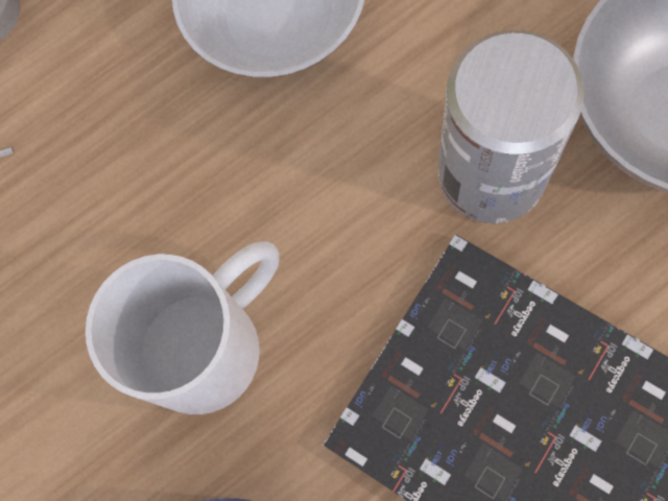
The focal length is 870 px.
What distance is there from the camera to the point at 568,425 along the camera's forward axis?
0.49 m

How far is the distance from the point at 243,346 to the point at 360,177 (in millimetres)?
138

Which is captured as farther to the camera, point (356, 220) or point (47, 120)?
point (47, 120)

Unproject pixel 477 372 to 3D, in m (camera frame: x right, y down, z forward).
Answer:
(0.082, 0.069, 0.498)

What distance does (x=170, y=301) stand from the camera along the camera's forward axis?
0.52 meters

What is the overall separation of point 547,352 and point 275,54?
25.5 cm

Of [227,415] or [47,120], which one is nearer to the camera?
[227,415]

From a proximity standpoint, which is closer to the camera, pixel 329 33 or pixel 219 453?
pixel 219 453

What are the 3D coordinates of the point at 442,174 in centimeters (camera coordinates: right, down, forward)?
(6.4, -4.5, 51.5)

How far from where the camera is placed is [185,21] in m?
0.55

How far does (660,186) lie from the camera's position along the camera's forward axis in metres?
0.48

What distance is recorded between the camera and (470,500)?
1.574 ft

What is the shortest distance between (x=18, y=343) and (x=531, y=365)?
309mm

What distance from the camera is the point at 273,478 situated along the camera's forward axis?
0.50 meters

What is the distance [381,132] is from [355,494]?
221mm

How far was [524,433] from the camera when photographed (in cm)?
48.7

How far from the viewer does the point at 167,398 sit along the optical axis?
42.8cm
